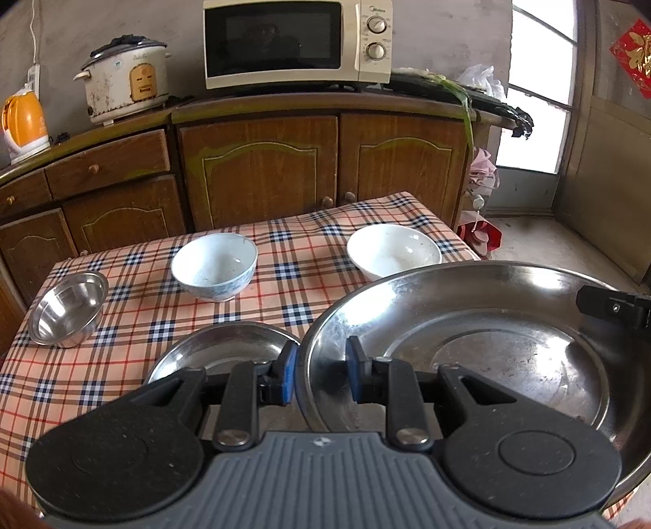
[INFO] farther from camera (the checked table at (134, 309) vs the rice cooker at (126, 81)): the rice cooker
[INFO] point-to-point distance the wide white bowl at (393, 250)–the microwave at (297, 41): 0.546 meters
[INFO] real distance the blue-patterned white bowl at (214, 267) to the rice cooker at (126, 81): 0.633 meters
